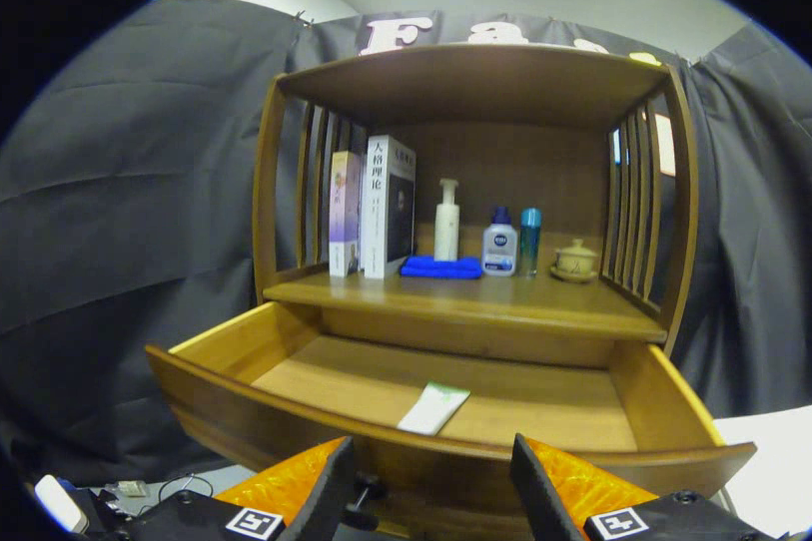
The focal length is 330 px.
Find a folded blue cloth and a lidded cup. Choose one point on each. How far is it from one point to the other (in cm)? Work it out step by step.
Folded blue cloth: pixel (440, 269), depth ≈ 54.5 cm
Lidded cup: pixel (573, 262), depth ≈ 54.6 cm
Gap in the image plane ≈ 23.8 cm
Depth gap = 54.6 - 54.5 = 0.1 cm
Distance = √(gap in the image plane² + depth gap²) = √(23.8² + 0.1²) = 23.8 cm
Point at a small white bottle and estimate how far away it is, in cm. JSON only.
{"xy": [497, 243], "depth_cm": 55.6}
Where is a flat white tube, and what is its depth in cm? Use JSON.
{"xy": [434, 407], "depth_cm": 36.3}
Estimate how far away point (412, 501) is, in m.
0.175
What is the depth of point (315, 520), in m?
0.077
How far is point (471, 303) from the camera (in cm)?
39.9
